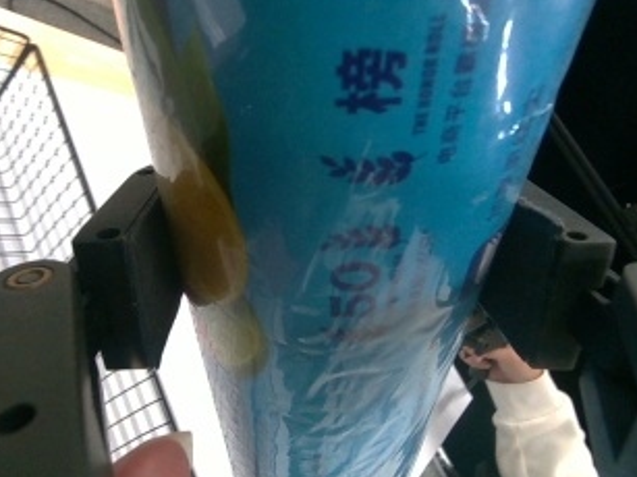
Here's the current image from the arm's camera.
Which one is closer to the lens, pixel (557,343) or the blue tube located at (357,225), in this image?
blue tube located at (357,225)
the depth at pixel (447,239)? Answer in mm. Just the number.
71
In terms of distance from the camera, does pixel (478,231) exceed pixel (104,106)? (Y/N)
N.
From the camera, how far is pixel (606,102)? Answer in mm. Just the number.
1439
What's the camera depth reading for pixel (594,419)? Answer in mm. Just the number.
79
